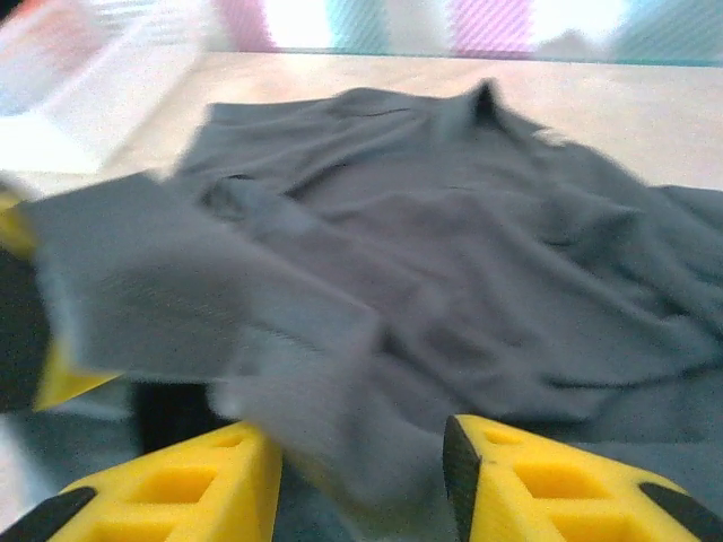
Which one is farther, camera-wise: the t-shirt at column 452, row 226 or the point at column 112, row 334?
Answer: It's the t-shirt at column 452, row 226.
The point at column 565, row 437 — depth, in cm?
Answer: The point at column 565, row 437 sits about 24.9 cm away.
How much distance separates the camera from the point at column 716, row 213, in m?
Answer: Maybe 0.289 m.
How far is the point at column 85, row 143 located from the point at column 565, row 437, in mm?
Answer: Estimated: 543 mm.
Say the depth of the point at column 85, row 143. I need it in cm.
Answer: Roughly 49.4 cm.
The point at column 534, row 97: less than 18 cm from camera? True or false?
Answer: False
